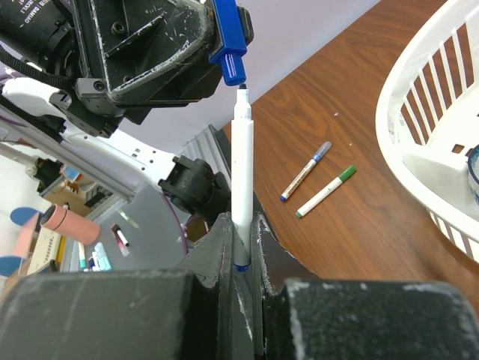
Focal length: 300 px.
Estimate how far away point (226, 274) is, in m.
0.079
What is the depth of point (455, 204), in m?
0.342
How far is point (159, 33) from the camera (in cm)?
13.7
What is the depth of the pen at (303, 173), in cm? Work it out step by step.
True span ~ 13.8 cm
Endpoints: (281, 200), (329, 142)
Span in pixels = sqrt((329 - 281)**2 + (200 - 142)**2) = 75 px
Depth = focal length * true span / span in pixels = 300 * 13.8 / 75 = 55.2 cm
